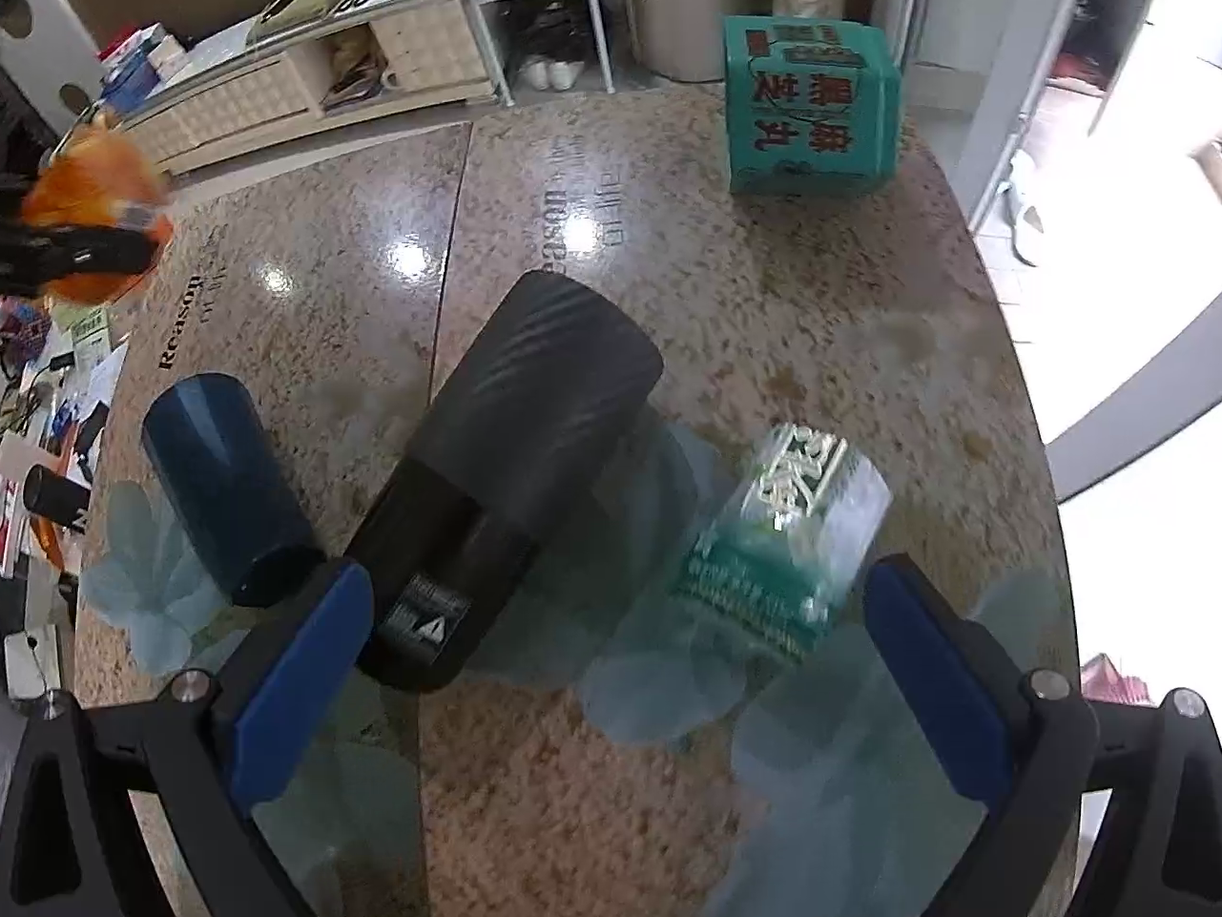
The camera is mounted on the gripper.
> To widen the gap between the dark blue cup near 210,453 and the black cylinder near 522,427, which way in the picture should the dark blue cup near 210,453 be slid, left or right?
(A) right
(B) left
(B) left
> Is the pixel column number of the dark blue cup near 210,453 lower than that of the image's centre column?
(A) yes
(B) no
(A) yes
